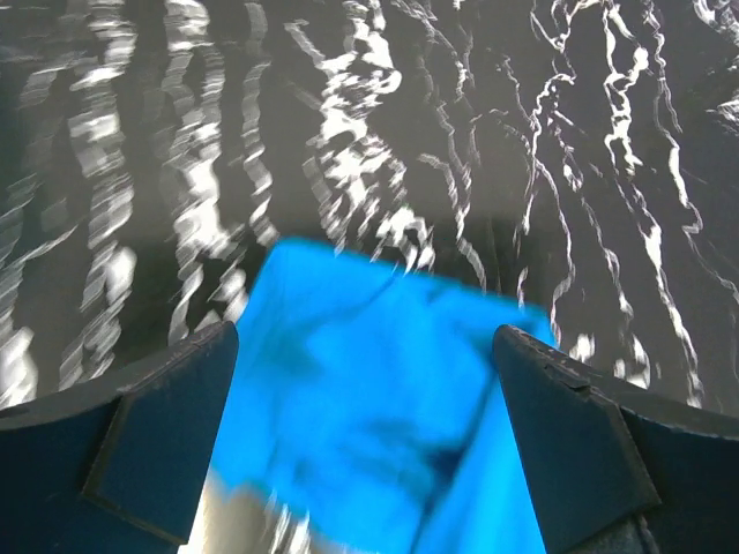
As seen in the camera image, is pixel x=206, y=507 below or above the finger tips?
below
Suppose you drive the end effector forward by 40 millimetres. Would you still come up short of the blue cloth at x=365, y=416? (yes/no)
no
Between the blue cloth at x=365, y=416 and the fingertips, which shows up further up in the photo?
the fingertips
